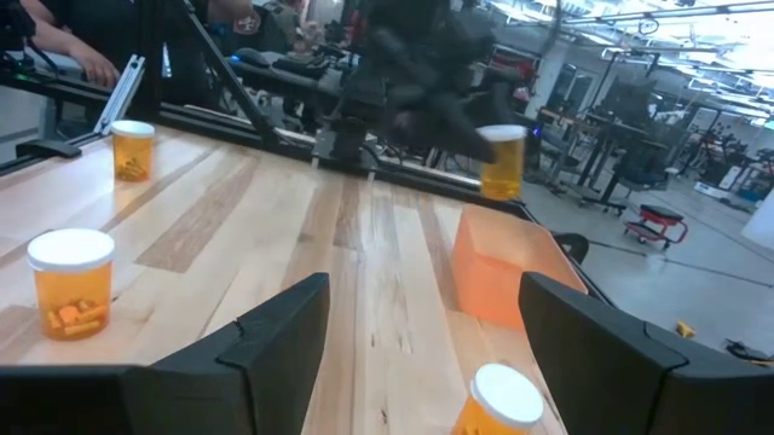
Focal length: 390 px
Do we move right or left to line up with the pill bottle at (68, 253)?
left

By how much should the gripper move forward to bring its tips level with the pill bottle at (68, 253)? [cm] Leave out the unit.
13.1

